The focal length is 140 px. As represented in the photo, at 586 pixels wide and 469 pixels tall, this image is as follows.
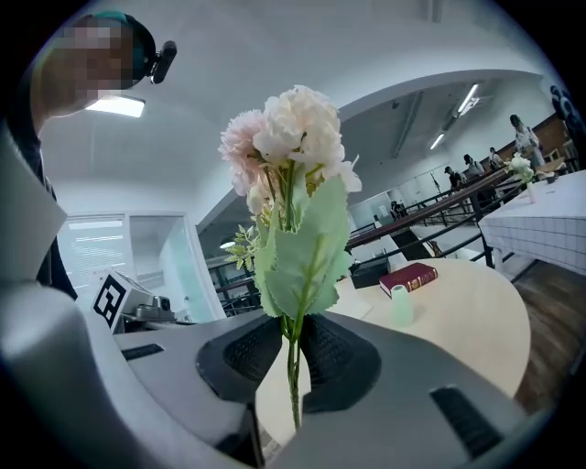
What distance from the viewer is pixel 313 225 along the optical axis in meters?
0.07

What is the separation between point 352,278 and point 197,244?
7.020ft

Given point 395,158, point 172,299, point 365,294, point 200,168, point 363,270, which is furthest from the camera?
point 395,158

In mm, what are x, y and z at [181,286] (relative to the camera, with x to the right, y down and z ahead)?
(-2062, 947, 2052)

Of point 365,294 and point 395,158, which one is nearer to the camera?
point 365,294

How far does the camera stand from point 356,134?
8.889 feet

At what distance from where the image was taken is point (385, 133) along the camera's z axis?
2.81 meters

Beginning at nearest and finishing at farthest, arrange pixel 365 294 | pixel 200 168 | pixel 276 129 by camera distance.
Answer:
pixel 276 129
pixel 365 294
pixel 200 168

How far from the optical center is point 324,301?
0.08 metres

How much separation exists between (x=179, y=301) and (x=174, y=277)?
1.794 feet

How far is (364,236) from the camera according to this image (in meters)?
1.04

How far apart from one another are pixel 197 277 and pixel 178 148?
80.32 inches

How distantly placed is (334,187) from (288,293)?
2.31 inches

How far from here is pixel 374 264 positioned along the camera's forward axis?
2.356 ft

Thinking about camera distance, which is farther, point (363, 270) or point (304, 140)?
point (363, 270)

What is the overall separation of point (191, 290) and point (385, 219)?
20.108ft

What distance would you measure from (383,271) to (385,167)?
17.183ft

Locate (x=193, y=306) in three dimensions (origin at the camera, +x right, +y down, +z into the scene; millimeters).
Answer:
(-1736, 1241, 1933)

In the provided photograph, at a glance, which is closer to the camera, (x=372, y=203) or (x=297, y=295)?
(x=297, y=295)

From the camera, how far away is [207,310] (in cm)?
174.0

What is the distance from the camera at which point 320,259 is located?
6.8 cm

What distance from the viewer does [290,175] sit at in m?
0.08

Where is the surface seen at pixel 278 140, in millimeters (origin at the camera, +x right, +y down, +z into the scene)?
(-8, -53, 69)
